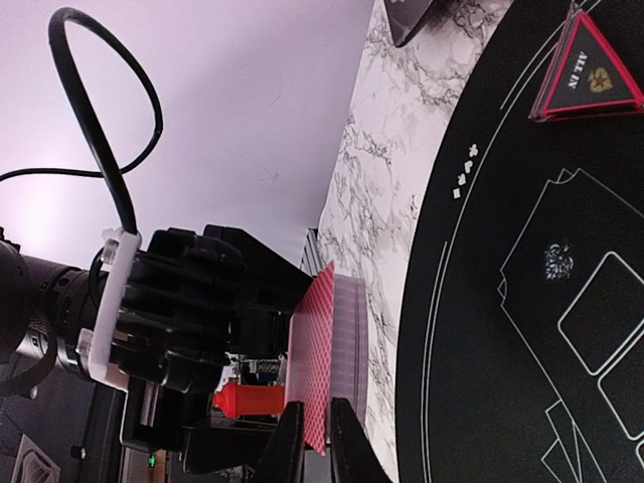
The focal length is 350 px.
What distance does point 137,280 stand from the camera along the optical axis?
0.231ft

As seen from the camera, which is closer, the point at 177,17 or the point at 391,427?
the point at 391,427

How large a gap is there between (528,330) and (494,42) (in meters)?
0.178

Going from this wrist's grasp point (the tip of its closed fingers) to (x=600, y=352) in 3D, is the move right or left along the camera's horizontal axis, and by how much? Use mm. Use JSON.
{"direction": "right", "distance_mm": 120}

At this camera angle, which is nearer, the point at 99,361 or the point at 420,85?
the point at 99,361

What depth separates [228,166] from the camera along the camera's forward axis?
1.910ft

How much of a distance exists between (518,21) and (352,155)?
310 mm

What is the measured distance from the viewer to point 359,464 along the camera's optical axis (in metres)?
0.061

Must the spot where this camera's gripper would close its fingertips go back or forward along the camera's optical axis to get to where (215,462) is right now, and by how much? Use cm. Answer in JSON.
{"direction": "forward", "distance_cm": 2.1}

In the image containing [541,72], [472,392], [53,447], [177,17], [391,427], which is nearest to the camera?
[541,72]

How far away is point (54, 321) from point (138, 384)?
0.055 metres

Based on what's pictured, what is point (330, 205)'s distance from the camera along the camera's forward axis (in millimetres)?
539

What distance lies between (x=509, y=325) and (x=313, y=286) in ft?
0.366

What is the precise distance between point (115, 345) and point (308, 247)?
0.598 metres

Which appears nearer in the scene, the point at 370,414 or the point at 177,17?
the point at 370,414

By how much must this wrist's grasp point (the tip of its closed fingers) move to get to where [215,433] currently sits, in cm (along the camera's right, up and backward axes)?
(-4.0, -2.6, -2.6)

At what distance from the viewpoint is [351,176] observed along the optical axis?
1.476 ft

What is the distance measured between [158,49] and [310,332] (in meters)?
0.504

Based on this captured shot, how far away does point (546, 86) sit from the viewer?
0.450ft

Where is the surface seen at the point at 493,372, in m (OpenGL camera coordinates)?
(0.103, -0.077, -0.171)

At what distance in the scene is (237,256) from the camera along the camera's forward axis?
0.073 metres

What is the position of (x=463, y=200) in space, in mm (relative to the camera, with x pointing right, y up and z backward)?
(100, 25, -217)

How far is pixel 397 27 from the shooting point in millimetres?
277

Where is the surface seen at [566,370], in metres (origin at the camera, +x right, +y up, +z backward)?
(0.117, -0.061, -0.123)

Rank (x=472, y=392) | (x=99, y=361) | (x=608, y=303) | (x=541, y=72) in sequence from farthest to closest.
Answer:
(x=472, y=392)
(x=541, y=72)
(x=608, y=303)
(x=99, y=361)

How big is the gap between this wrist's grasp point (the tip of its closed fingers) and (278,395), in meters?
0.787

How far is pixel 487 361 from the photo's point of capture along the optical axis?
178mm
